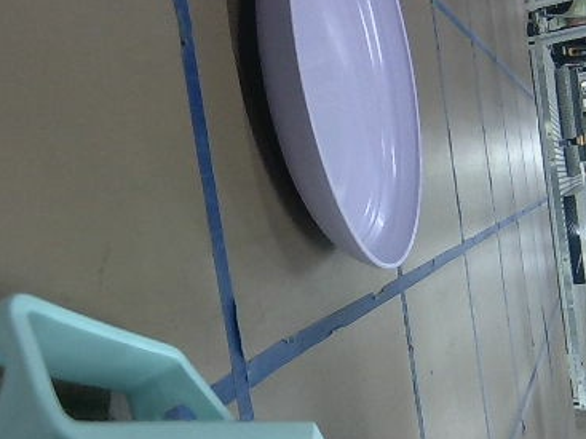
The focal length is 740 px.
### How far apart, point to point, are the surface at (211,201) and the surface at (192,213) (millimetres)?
About 15 millimetres apart.

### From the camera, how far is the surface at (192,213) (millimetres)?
Roughly 256 millimetres from the viewpoint.

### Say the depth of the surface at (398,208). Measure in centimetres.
Roughly 44 centimetres.

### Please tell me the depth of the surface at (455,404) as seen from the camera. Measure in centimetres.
About 61 centimetres.

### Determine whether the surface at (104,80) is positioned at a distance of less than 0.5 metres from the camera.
yes

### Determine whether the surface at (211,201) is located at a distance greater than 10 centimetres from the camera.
yes

